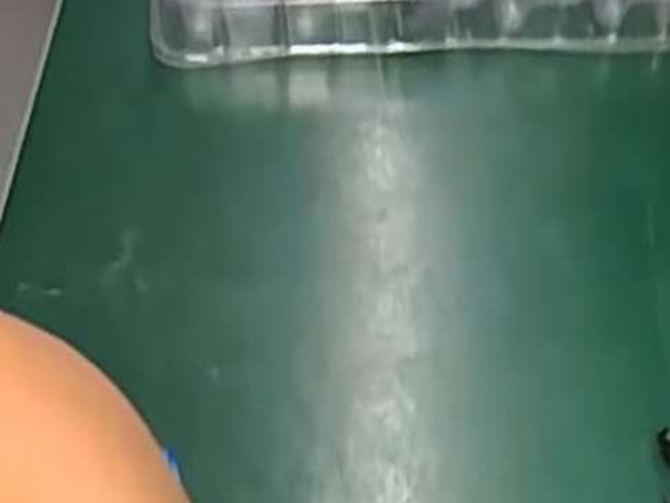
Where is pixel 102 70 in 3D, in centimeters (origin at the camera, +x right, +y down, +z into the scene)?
(-10.7, -8.3, 50.3)

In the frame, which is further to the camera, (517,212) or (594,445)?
(517,212)

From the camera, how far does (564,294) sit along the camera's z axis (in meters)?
0.417

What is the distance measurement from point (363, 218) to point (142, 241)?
0.088m

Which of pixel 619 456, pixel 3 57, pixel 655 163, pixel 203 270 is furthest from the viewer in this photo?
pixel 3 57

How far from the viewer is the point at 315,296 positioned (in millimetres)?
413

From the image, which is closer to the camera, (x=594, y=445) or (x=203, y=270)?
(x=594, y=445)

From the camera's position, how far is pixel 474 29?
0.500 metres

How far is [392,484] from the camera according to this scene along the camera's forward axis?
1.191 ft

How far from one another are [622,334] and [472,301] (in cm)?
5.8

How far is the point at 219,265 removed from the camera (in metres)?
0.420

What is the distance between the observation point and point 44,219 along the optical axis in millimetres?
439

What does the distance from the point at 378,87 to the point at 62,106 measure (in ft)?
0.467

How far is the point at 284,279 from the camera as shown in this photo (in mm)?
418

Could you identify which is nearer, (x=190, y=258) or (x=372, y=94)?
(x=190, y=258)

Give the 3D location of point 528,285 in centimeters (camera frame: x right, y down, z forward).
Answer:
(7.5, 1.3, 41.8)

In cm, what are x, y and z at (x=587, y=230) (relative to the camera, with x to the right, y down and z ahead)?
(10.3, -0.8, 43.8)

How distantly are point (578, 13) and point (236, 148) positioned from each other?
0.566 ft

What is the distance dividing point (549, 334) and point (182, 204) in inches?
6.12

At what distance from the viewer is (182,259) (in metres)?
0.423

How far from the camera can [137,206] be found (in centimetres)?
44.2

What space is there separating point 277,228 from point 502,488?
0.138 m

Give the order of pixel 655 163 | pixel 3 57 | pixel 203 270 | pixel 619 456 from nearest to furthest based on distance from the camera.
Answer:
pixel 619 456
pixel 203 270
pixel 655 163
pixel 3 57
